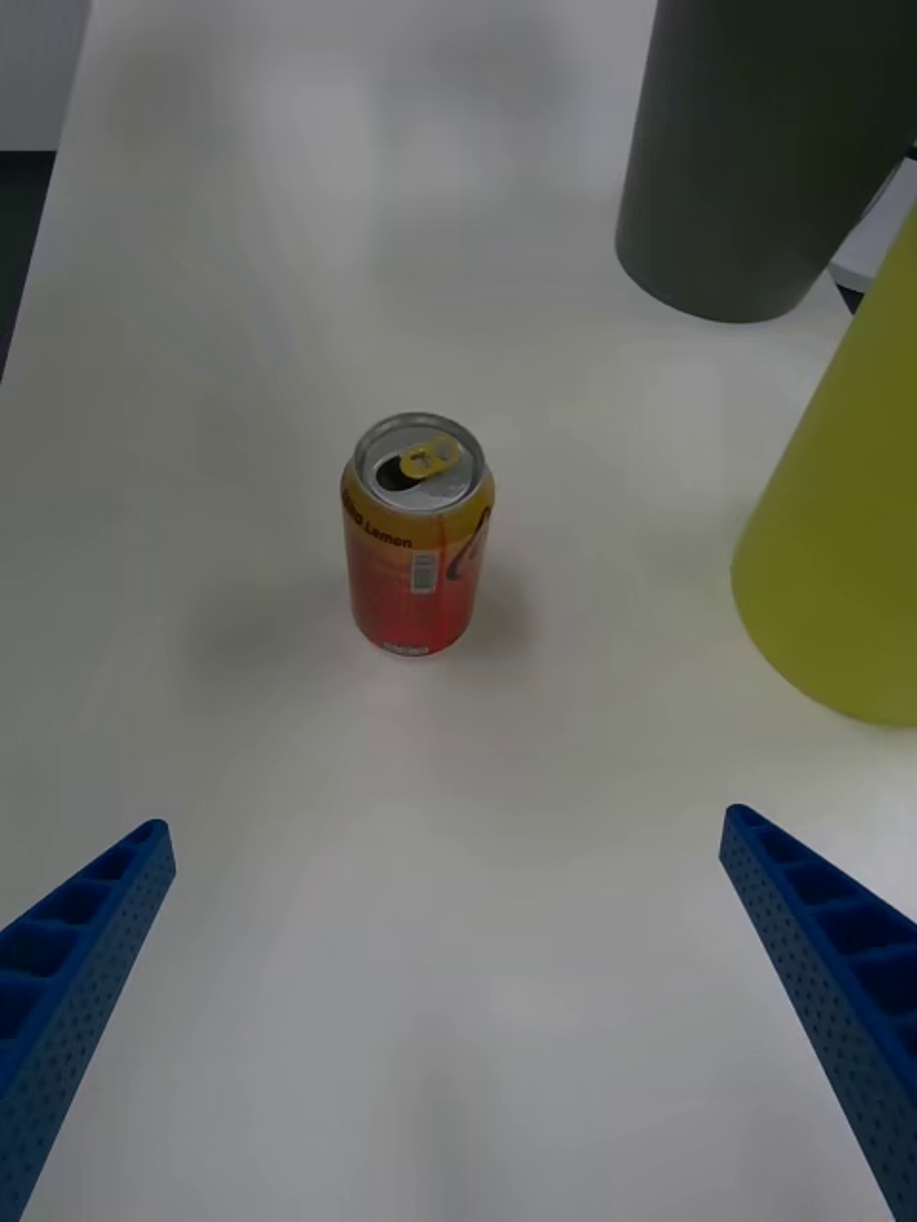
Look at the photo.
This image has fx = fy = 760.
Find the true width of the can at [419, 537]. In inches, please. Something like 2.4 in.
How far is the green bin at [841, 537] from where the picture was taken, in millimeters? The depth is 334 mm.
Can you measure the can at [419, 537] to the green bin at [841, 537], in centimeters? That's roughly 19.0 cm.
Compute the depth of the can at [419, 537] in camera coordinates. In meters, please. Roughly 0.301 m.
